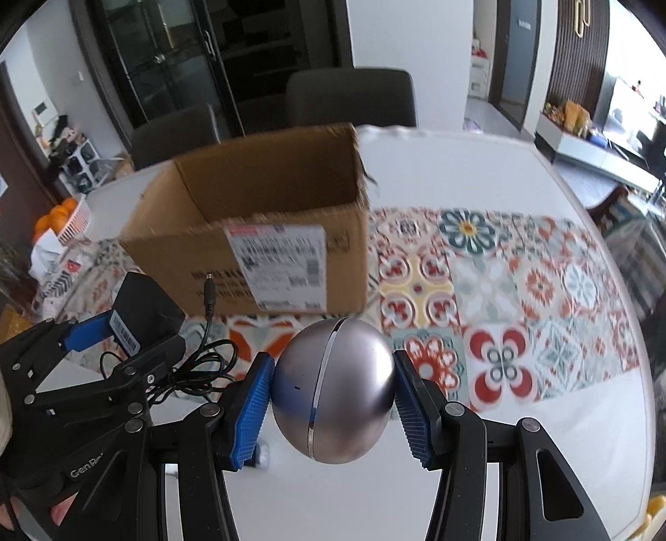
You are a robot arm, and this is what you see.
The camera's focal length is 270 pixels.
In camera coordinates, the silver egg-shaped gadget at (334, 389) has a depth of 9.2cm.
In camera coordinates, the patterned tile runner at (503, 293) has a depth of 29.5cm.
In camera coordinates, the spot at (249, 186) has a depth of 32.8cm.
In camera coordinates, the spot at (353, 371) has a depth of 9.5cm.
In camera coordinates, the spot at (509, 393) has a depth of 22.4cm.
